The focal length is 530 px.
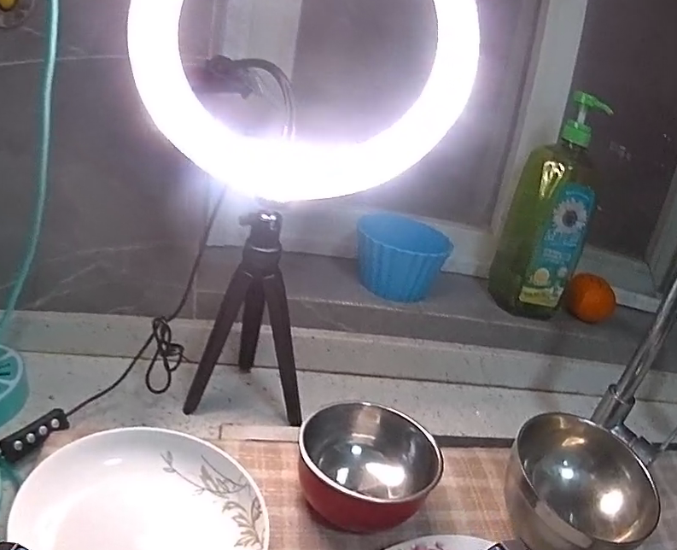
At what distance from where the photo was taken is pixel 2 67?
393 millimetres

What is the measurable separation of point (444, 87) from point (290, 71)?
9.20 inches

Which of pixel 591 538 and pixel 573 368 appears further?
pixel 573 368

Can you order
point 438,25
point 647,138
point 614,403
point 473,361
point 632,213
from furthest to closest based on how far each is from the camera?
1. point 632,213
2. point 647,138
3. point 473,361
4. point 614,403
5. point 438,25

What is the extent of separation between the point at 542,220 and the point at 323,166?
0.299 m

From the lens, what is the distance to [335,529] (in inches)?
14.00

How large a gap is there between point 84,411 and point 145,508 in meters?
0.165

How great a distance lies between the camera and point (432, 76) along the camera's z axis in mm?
389

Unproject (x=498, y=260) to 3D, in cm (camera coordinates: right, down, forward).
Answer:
(20.3, -2.4, 64.6)

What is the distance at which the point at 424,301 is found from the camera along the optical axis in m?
0.608

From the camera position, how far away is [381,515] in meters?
0.329

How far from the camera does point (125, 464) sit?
1.164 feet

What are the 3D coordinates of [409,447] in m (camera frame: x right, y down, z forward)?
(0.059, 0.135, 0.402)

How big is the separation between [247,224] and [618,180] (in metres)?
0.601

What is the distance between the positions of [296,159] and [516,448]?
276mm

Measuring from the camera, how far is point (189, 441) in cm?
37.1

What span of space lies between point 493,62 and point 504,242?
8.94 inches

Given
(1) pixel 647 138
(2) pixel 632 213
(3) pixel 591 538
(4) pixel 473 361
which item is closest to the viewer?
(3) pixel 591 538

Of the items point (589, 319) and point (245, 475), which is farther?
point (589, 319)

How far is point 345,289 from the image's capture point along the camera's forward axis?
59.3cm

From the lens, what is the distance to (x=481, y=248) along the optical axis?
694 mm

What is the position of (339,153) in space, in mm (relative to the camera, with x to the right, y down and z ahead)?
(2, -94, 399)

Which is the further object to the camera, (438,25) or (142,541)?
(438,25)
